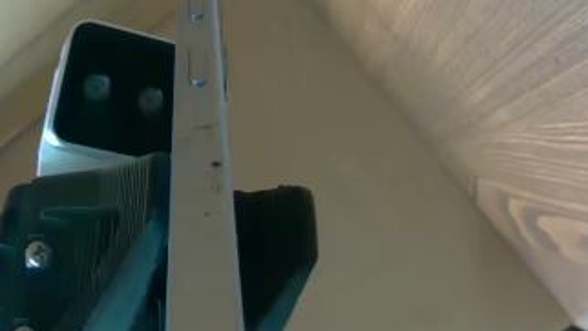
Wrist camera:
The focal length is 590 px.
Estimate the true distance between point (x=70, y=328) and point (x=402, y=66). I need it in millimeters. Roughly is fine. 580 mm
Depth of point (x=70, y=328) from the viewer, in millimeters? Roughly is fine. 109 mm
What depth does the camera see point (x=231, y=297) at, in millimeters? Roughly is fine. 74 mm
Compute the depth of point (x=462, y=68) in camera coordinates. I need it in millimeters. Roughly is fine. 492 mm
